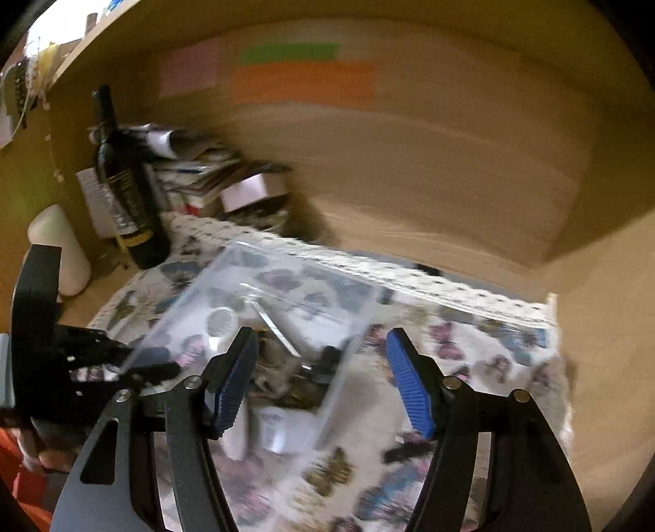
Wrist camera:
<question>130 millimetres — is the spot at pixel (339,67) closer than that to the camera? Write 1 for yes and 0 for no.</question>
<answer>0</answer>
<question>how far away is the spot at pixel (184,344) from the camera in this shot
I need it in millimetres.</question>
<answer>241 millimetres</answer>
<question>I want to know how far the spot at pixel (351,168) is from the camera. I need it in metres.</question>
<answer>0.326 metres</answer>
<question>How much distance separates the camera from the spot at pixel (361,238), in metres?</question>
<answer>0.392 metres</answer>
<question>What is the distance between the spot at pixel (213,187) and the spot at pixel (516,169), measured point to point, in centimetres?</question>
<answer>41.2 centimetres</answer>
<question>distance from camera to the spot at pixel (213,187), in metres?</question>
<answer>0.322 metres</answer>
